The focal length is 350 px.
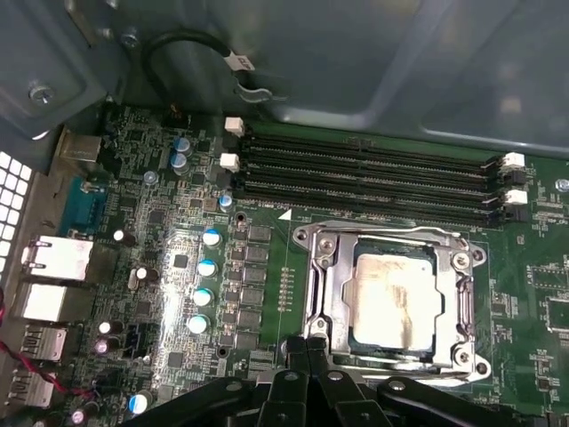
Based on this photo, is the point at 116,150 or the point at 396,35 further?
the point at 116,150

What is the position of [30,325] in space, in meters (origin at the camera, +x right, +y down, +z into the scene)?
(-0.107, 0.046, 0.148)

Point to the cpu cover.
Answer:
(391,238)

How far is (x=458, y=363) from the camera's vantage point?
6.50 inches

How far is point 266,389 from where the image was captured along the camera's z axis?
0.364 ft

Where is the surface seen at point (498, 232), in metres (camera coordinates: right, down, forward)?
(0.117, 0.008, 0.190)

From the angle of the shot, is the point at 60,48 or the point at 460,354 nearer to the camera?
the point at 60,48

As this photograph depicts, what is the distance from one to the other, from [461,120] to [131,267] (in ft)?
0.602

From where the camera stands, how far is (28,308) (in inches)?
5.51

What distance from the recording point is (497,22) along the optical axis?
4.78 inches

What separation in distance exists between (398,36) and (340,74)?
0.107 feet

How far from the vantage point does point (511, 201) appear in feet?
0.579

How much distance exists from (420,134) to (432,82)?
0.146 feet

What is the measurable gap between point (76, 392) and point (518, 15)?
0.212m

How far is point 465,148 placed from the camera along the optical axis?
19.8 cm

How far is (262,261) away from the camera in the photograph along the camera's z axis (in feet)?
0.567

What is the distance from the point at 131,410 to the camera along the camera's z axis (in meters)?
0.150
